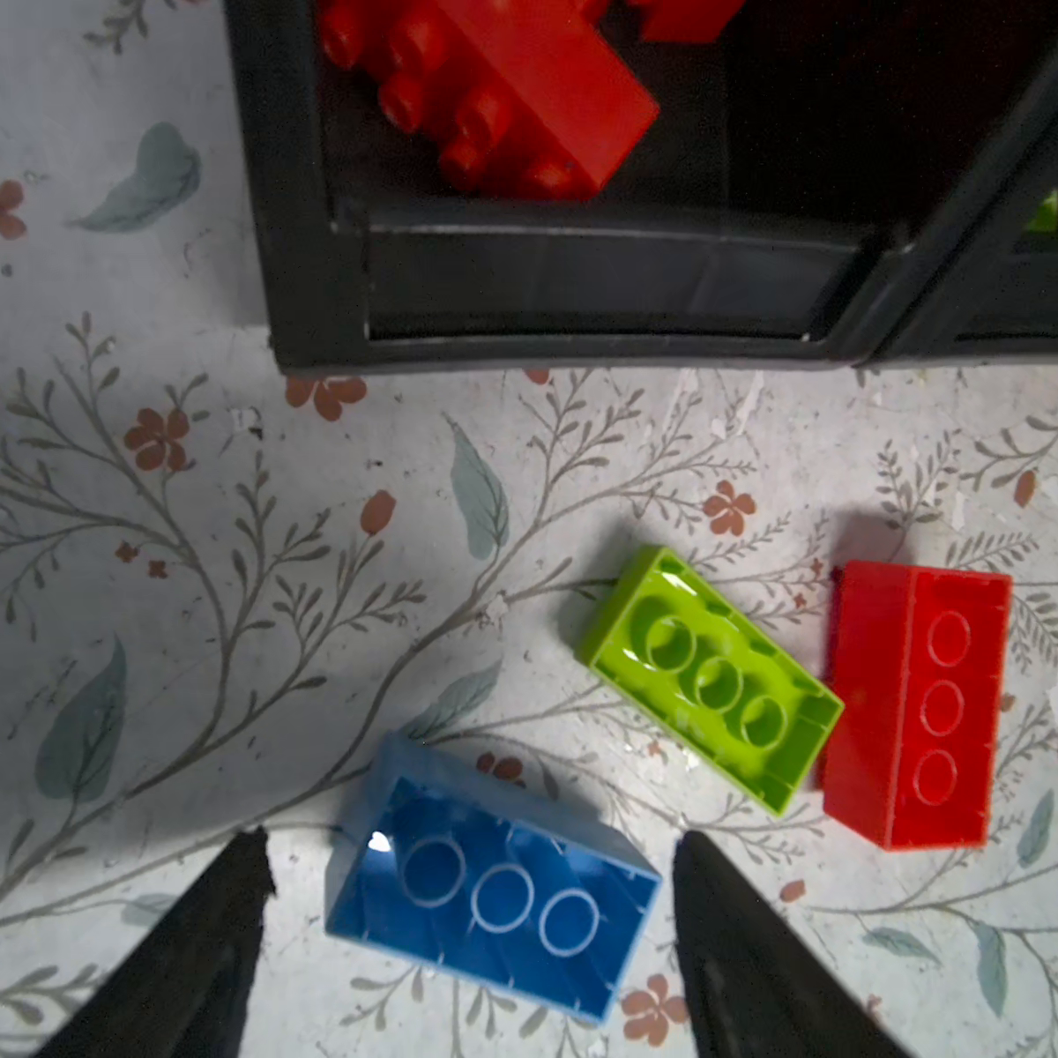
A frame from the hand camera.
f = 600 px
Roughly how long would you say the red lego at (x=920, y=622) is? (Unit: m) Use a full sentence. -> Lengthwise, the red lego at (x=920, y=622) comes in at around 0.063 meters.
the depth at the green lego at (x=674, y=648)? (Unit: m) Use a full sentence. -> The camera is separated from the green lego at (x=674, y=648) by 0.141 meters.
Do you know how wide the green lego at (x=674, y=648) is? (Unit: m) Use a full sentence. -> A gripper closing on the green lego at (x=674, y=648) needs an opening of about 0.031 meters.
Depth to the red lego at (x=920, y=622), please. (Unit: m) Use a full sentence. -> The range from the camera to the red lego at (x=920, y=622) is 0.142 meters.
